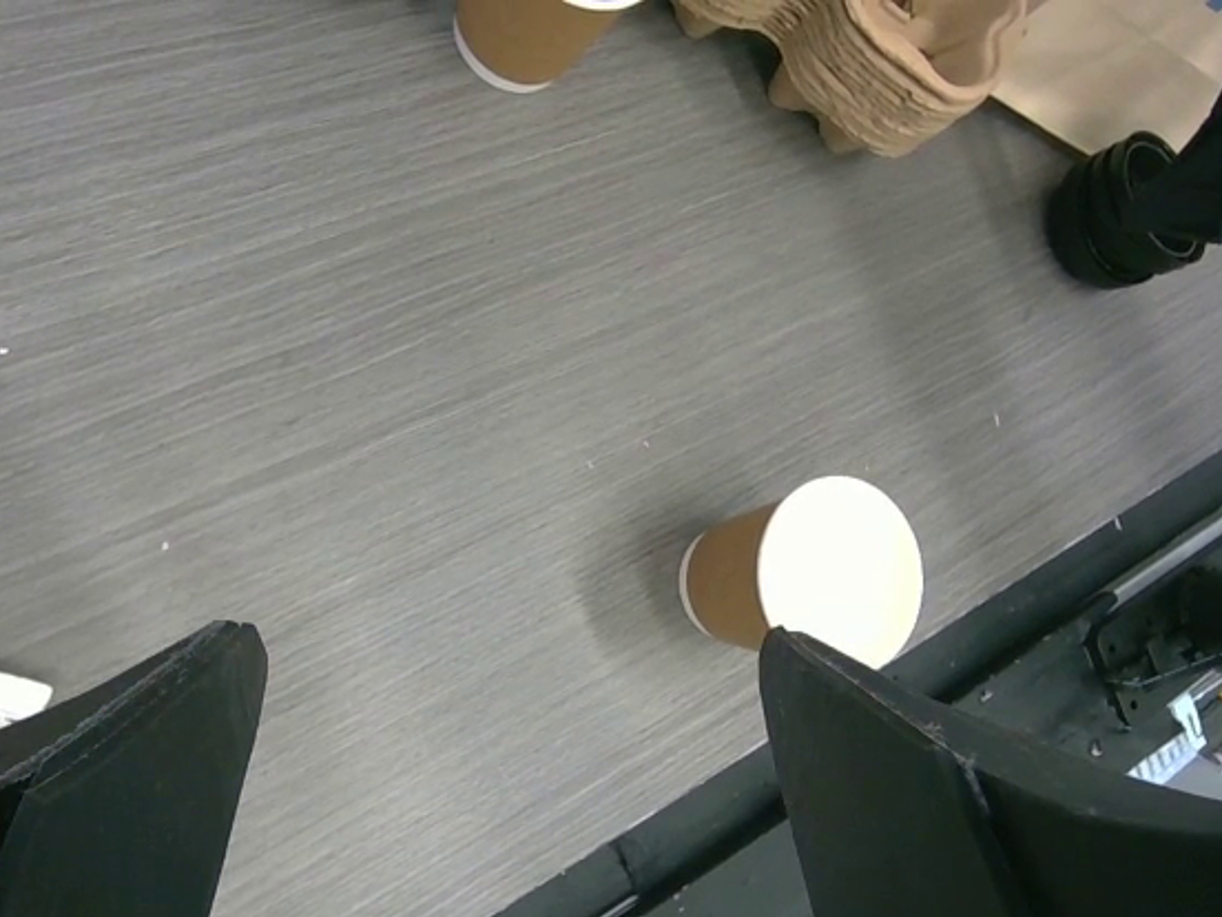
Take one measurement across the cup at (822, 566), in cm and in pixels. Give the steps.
Physical size ≈ 10.8 cm
Edge pixels: (690, 549), (922, 579)
Apparent size = √((922 − 690)² + (579 − 549)²) = 234 px
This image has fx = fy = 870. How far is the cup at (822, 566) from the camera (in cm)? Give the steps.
Distance = focal length × physical size / apparent size = 870 × 10.8 / 234 = 40.2 cm
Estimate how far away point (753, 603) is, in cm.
37.3
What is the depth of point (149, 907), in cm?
10.4
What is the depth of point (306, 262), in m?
0.400
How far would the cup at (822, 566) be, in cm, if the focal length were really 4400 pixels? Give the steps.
Distance = focal length × physical size / apparent size = 4400 × 10.8 / 234 = 203.1 cm
